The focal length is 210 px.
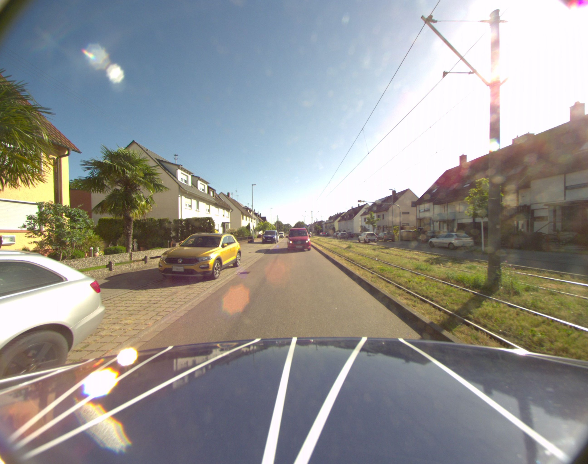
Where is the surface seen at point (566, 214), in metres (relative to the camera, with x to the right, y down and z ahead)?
(22.80, -1.67, 17.36)

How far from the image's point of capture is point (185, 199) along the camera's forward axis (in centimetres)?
2325

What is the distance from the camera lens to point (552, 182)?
18.2 metres

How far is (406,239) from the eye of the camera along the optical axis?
31.0 m

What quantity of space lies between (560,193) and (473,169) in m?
13.8

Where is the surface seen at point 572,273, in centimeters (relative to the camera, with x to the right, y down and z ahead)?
(1019, 144, 758)

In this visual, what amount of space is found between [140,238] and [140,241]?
0.25 meters

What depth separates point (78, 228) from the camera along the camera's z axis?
7.09 meters

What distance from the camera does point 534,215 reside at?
774 inches

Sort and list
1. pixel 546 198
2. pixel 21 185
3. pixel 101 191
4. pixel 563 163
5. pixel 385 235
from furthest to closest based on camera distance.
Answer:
pixel 385 235 > pixel 546 198 > pixel 563 163 > pixel 101 191 > pixel 21 185

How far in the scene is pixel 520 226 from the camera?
20.9m

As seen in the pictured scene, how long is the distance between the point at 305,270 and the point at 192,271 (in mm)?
4387

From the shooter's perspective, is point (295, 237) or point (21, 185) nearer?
point (21, 185)

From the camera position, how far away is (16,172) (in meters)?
4.94

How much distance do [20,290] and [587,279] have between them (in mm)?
12023

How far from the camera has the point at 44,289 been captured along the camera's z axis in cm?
223

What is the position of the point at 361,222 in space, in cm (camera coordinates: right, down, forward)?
(2159, -371, 6695)

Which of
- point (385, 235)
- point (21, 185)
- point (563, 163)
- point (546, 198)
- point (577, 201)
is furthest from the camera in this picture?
point (385, 235)

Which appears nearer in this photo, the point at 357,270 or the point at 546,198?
the point at 357,270

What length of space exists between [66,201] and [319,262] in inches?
537

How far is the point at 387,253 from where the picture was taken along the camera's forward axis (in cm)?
1443

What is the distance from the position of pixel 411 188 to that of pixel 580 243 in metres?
34.5

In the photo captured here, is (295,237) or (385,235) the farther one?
(385,235)
